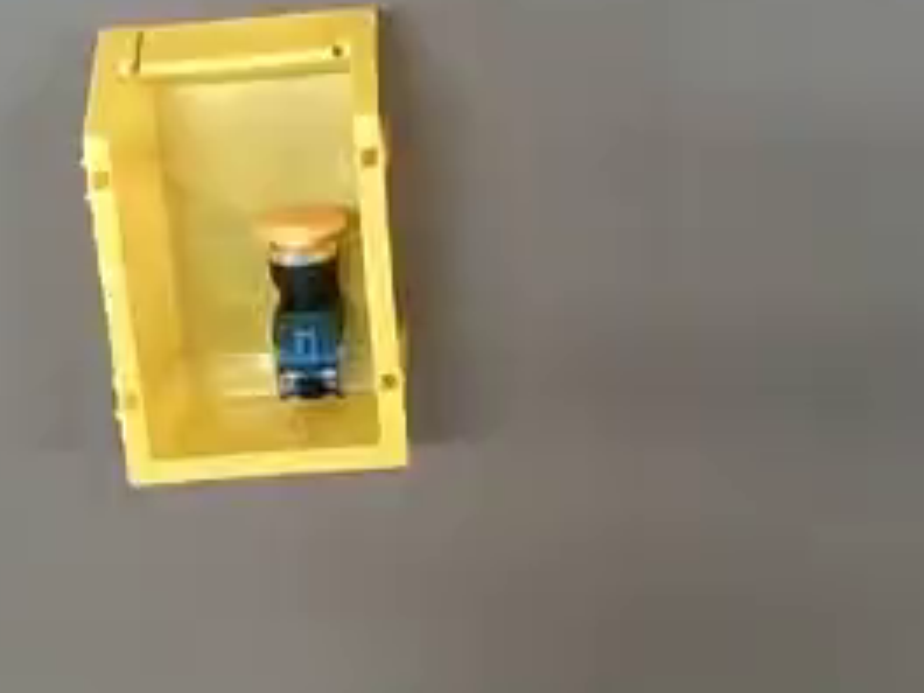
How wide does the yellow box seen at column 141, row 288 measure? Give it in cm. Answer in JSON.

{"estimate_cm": 11.8}

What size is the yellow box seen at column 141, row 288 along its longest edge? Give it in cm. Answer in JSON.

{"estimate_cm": 18.7}

